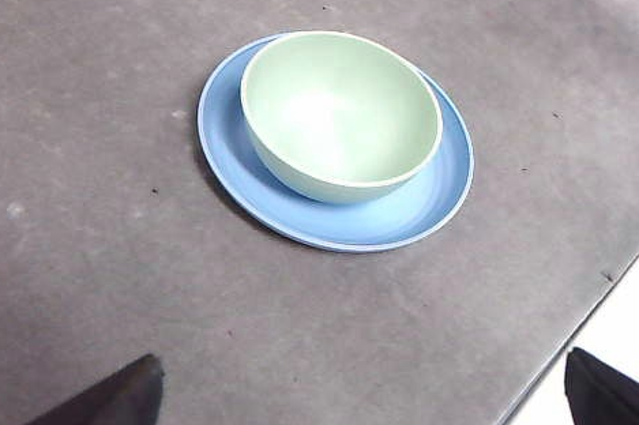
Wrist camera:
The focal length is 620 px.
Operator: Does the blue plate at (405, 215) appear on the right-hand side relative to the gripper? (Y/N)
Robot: Y
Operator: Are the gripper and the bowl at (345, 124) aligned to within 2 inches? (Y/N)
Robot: Y
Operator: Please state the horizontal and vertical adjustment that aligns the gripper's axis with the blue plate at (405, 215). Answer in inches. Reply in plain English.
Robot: You'd move 1.0 inches to the right and 3.1 inches down.
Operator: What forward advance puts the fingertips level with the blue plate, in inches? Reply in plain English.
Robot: Approximately 11.9 inches.
